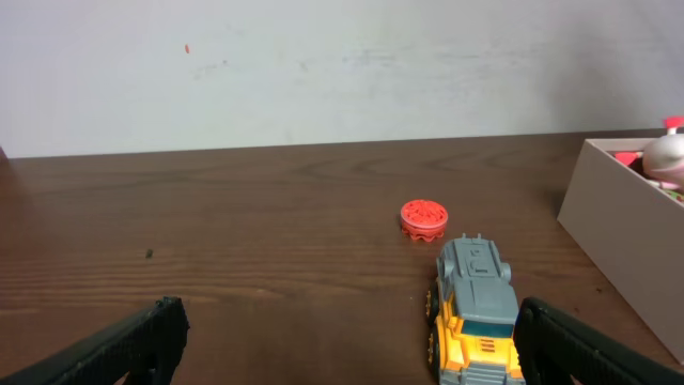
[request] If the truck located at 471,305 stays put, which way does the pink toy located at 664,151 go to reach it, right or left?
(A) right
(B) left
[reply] B
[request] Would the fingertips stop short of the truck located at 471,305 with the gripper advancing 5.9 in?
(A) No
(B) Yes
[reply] A
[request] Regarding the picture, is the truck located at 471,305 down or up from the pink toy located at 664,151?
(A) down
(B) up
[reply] A
